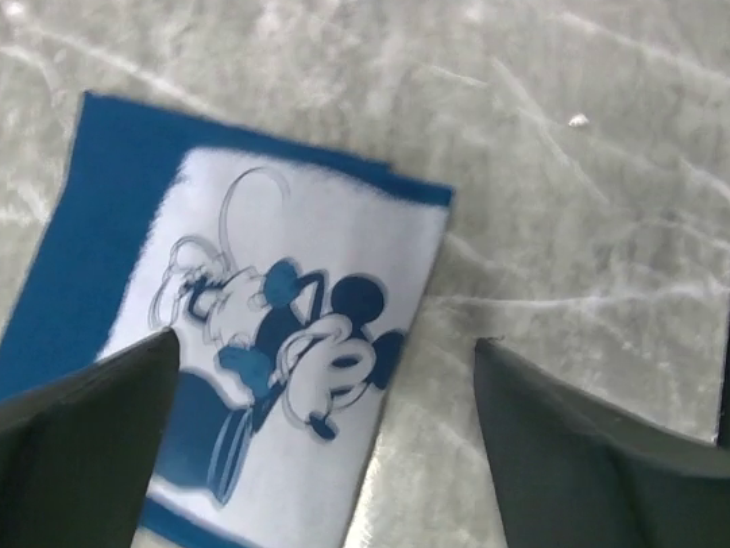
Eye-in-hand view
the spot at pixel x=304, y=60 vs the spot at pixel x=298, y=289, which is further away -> the spot at pixel x=304, y=60
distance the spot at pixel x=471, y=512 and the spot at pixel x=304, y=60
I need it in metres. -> roughly 0.251 metres
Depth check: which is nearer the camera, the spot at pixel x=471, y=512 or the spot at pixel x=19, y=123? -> the spot at pixel x=471, y=512
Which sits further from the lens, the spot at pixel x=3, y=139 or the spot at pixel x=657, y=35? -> the spot at pixel x=3, y=139
